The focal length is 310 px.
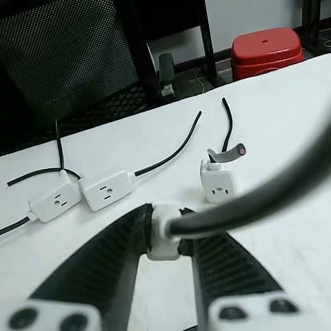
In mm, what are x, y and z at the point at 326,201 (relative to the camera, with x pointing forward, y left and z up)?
(264, -136, -30)

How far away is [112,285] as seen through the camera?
8.8 cm

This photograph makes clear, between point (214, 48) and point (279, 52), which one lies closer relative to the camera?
point (279, 52)

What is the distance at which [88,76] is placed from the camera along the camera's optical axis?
2.073ft

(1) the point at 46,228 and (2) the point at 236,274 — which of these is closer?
(2) the point at 236,274

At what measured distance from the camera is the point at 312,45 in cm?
139.4

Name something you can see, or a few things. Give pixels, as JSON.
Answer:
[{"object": "white plug", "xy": [162, 234]}]

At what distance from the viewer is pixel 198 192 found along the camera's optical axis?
312 mm

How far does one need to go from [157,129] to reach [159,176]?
3.61 inches

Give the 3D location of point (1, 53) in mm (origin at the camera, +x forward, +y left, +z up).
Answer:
(564, 293, 200)

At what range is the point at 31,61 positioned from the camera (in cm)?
58.5

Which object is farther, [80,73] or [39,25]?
[80,73]

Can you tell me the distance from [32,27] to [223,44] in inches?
51.07

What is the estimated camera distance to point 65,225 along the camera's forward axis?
33.3 centimetres

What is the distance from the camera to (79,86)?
0.64 m

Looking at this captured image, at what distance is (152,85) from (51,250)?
0.43m

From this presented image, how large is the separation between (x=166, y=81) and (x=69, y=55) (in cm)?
20.9

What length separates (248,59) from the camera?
3.415 feet
